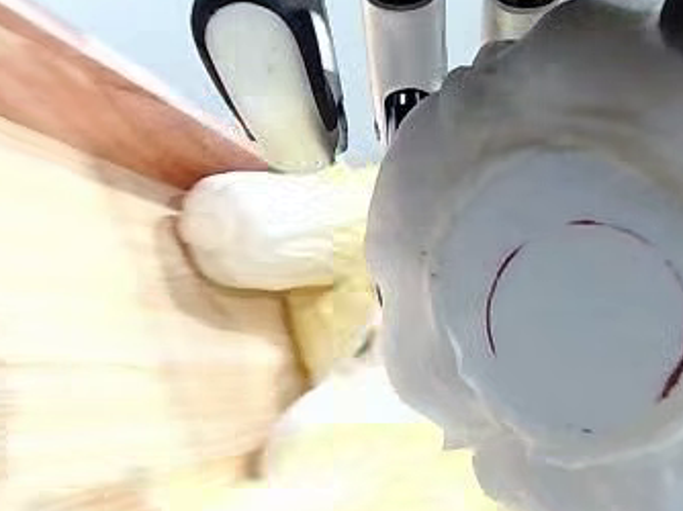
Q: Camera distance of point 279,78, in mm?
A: 109
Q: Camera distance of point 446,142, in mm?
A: 91
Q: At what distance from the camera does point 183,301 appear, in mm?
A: 364
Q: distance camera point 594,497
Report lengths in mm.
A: 81
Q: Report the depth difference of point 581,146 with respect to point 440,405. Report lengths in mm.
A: -23
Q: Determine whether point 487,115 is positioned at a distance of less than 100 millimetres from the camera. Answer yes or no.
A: Yes.
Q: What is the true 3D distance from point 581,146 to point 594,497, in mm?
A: 49
